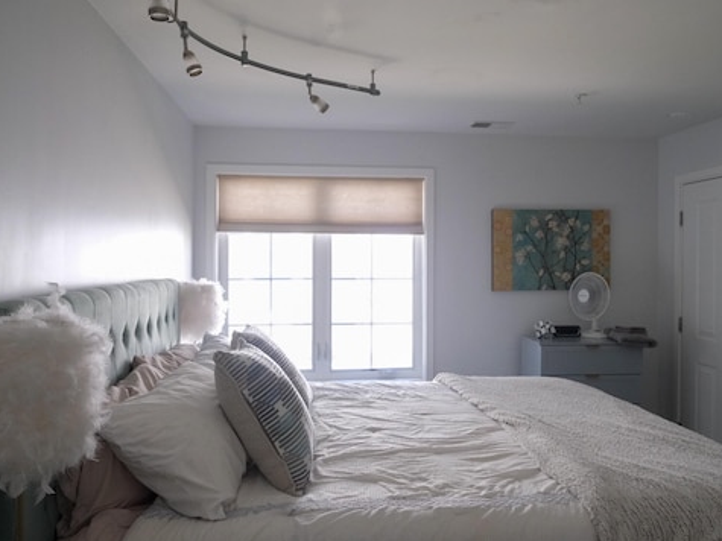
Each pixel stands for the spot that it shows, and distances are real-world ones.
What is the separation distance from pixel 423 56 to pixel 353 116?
110 cm

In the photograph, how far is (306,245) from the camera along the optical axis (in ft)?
13.1

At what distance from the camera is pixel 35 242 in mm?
1583

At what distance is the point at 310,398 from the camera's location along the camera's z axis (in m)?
2.35

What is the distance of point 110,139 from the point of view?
87.3 inches

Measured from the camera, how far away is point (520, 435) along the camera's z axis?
6.38 ft

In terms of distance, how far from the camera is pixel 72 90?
1.86 metres

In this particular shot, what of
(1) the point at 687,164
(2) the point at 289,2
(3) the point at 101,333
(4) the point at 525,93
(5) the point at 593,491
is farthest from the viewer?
(1) the point at 687,164

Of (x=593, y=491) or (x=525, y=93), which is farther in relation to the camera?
(x=525, y=93)

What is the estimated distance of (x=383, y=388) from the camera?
2.72 m

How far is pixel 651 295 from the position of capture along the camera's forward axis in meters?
4.04

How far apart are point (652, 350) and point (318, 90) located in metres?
3.12

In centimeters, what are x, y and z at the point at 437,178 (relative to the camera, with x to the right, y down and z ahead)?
(56, -68, 395)

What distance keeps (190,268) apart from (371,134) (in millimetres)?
1581

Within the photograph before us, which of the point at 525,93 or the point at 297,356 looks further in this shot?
the point at 297,356

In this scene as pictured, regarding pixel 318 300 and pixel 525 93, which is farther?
pixel 318 300

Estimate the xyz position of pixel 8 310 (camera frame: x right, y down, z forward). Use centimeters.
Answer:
(-77, 9, 124)

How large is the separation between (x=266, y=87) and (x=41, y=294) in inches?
69.4

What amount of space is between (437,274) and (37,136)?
281 centimetres

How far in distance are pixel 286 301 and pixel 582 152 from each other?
8.19 feet

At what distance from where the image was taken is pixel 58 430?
3.58 ft

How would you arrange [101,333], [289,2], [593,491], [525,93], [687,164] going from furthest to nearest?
[687,164], [525,93], [289,2], [593,491], [101,333]

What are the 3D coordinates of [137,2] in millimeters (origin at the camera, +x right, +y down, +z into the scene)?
(-813, -981, 2043)
